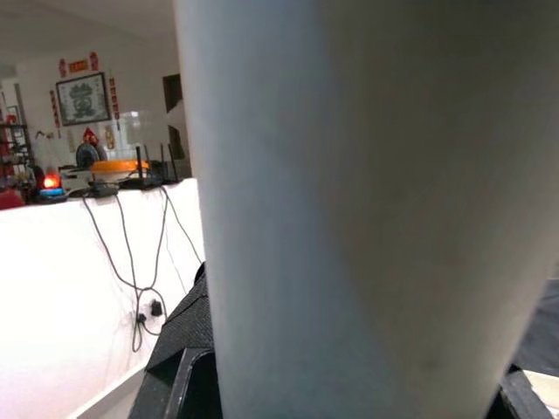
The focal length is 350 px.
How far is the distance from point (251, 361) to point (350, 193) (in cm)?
3.4

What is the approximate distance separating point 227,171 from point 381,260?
25mm

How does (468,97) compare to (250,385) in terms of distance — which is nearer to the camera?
(468,97)

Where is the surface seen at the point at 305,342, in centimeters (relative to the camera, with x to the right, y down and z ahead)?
(0.4, 2.1, 5.4)

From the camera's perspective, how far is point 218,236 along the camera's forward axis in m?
0.055

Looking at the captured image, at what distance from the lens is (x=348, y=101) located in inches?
1.64

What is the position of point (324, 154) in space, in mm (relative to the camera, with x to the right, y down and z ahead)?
(5, -6, 44)

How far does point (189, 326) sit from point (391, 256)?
4.5 cm

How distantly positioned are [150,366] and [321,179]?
0.050 meters

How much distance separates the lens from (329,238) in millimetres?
48

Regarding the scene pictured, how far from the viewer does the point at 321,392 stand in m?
0.057

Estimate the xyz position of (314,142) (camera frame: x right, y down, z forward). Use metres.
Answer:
(0.004, -0.008, 0.044)

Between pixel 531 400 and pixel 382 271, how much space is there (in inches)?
1.63

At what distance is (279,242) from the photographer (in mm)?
50

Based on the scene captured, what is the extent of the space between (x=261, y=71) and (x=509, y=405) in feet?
0.223

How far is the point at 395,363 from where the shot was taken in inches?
2.12

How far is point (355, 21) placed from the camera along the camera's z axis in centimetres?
3.9

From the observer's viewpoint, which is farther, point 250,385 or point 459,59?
point 250,385

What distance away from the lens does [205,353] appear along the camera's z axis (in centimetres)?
6.7

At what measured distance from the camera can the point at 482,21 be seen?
0.038 m
